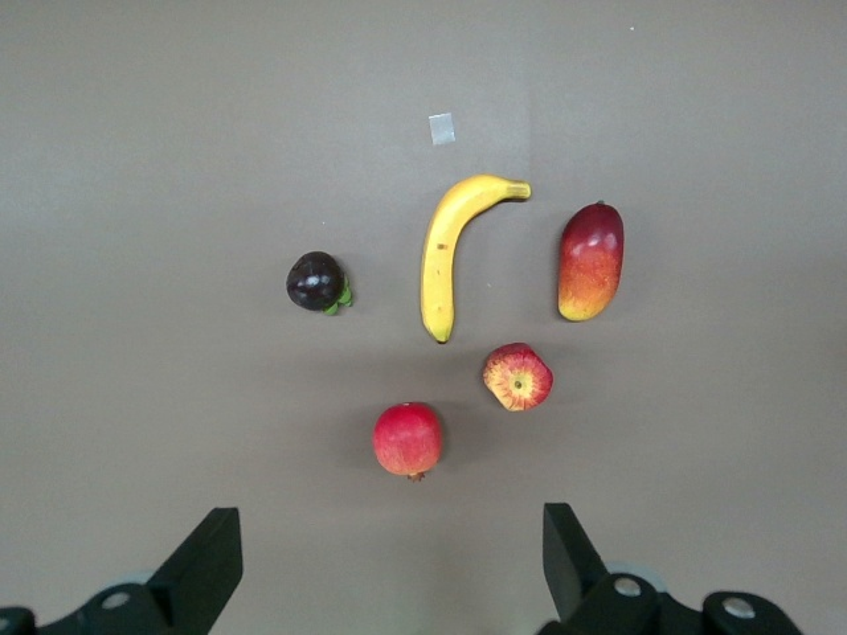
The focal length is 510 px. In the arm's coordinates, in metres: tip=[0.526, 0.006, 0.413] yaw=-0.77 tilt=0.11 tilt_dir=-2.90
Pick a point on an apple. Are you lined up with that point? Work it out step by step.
Apple: pixel (516, 373)
Going straight down, the gripper lands at: (440, 314)
Offset right in the image ≈ 0.078 m
Offset up in the image ≈ -0.056 m
Image right, in the arm's axes = (cos(yaw), sin(yaw)) = (cos(-0.77), sin(-0.77)) = (0.718, -0.696)
Image up, in the arm's axes = (-sin(yaw), cos(yaw)) = (0.696, 0.718)
Move = offset right · image right + offset up · image up = 0.078 · (0.718, -0.696) + (-0.056) · (0.696, 0.718) = (0.017, -0.094) m
New position = tip + move = (0.526, 0.006) + (0.017, -0.094) = (0.543, -0.088) m
Distance to move = √(0.017² + (-0.094)²) = 0.096 m
Lined up (within 0.02 m)? 0.096 ≥ 0.02, so no
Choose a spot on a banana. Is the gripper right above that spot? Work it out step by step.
Banana: pixel (478, 192)
Going straight down, the gripper lands at: (440, 314)
Offset right in the image ≈ 0.040 m
Offset up in the image ≈ 0.125 m
Image right, in the arm's axes = (cos(yaw), sin(yaw)) = (cos(-0.77), sin(-0.77)) = (0.718, -0.696)
Image up, in the arm's axes = (-sin(yaw), cos(yaw)) = (0.696, 0.718)
Move = offset right · image right + offset up · image up = 0.040 · (0.718, -0.696) + 0.125 · (0.696, 0.718) = (0.116, 0.062) m
New position = tip + move = (0.526, 0.006) + (0.116, 0.062) = (0.642, 0.068) m
Distance to move = √(0.116² + 0.062²) = 0.132 m
Lined up (within 0.02 m)? 0.132 ≥ 0.02, so no
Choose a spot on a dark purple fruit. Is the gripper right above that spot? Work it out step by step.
Dark purple fruit: pixel (315, 283)
Going straight down, the gripper lands at: (440, 314)
Offset right in the image ≈ -0.125 m
Offset up in the image ≈ 0.036 m
Image right, in the arm's axes = (cos(yaw), sin(yaw)) = (cos(-0.77), sin(-0.77)) = (0.718, -0.696)
Image up, in the arm's axes = (-sin(yaw), cos(yaw)) = (0.696, 0.718)
Move = offset right · image right + offset up · image up = -0.125 · (0.718, -0.696) + 0.036 · (0.696, 0.718) = (-0.065, 0.113) m
New position = tip + move = (0.526, 0.006) + (-0.065, 0.113) = (0.461, 0.119) m
Distance to move = √((-0.065)² + 0.113²) = 0.130 m
Lined up (within 0.02 m)? 0.130 ≥ 0.02, so no
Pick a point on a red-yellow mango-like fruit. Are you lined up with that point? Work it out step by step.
Red-yellow mango-like fruit: pixel (592, 237)
Going straight down, the gripper lands at: (440, 314)
Offset right in the image ≈ 0.150 m
Offset up in the image ≈ 0.079 m
Image right, in the arm's axes = (cos(yaw), sin(yaw)) = (cos(-0.77), sin(-0.77)) = (0.718, -0.696)
Image up, in the arm's axes = (-sin(yaw), cos(yaw)) = (0.696, 0.718)
Move = offset right · image right + offset up · image up = 0.150 · (0.718, -0.696) + 0.079 · (0.696, 0.718) = (0.163, -0.048) m
New position = tip + move = (0.526, 0.006) + (0.163, -0.048) = (0.689, -0.042) m
Distance to move = √(0.163² + (-0.048)²) = 0.170 m
Lined up (within 0.02 m)? 0.170 ≥ 0.02, so no
